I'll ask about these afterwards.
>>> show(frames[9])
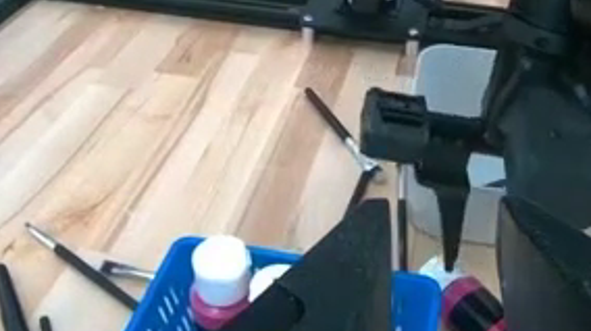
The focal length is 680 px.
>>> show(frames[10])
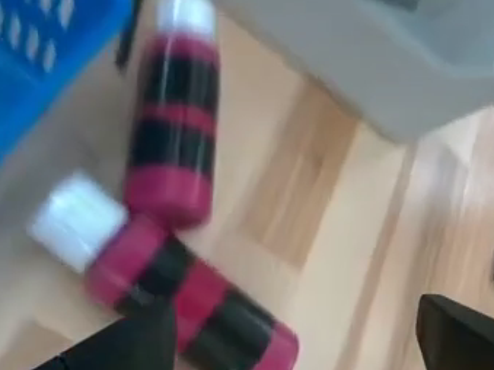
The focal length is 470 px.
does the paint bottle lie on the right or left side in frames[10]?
left
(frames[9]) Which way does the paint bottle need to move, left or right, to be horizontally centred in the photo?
left
